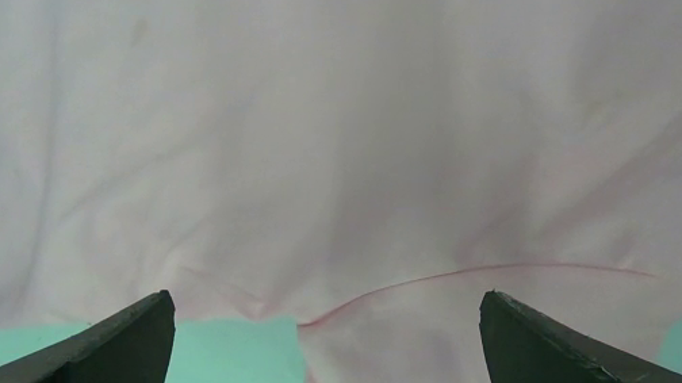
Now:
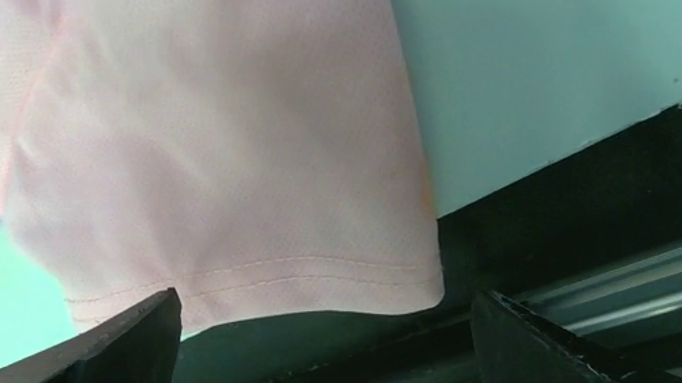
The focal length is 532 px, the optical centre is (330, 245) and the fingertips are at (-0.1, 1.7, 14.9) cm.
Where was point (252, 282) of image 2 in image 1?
out of view
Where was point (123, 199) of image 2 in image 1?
[417, 367]
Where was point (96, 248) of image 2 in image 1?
out of view
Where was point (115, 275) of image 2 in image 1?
out of view
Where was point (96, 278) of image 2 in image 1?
out of view
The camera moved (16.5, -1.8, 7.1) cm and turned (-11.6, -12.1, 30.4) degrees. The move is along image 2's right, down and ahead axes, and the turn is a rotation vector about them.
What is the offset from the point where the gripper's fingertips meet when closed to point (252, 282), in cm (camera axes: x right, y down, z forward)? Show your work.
Match in image 1: out of view, so can't triangulate
Depth ≈ 16.5 cm
Right of the camera = (x - centre x) × depth / focal length = (252 - 330) × 16.5 / 532 = -2.4 cm
Down from the camera = (y - centre y) × depth / focal length = (282 - 245) × 16.5 / 532 = 1.1 cm
From the fingertips = (right, down, depth) - fingertips = (-2.4, 1.1, 16.5) - (-0.1, 1.7, 14.9) = (-2.3, -0.6, 1.6) cm
Between the fingers? maybe
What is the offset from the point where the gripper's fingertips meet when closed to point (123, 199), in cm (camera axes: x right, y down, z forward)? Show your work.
Match in image 1: (417, 367)
Lens distortion: small
With the camera's turn undone = (417, 367) rotated by (11.6, 12.1, -30.4) degrees = (556, 172)
Parallax in x = 556 - 123 = 433 px
Pixels from centre = 556 - 330 = 226 px
Depth = (focal length × move right - pixels from centre × move ahead) / parallax = (532 × 16.5 - 226 × 7.1) / 433 = (8778 - 1604.6) / 433 = 7173.4 / 433 = 16.6 cm
Right of the camera = (x - centre x) × depth / focal length = (123 - 330) × 16.6 / 532 = -6.5 cm
Down from the camera = (y - centre y) × depth / focal length = (199 - 245) × 16.6 / 532 = -1.4 cm
From the fingertips = (right, down, depth) - fingertips = (-6.5, -1.4, 16.6) - (-0.1, 1.7, 14.9) = (-6.4, -3.1, 1.7) cm
Between the fingers? no
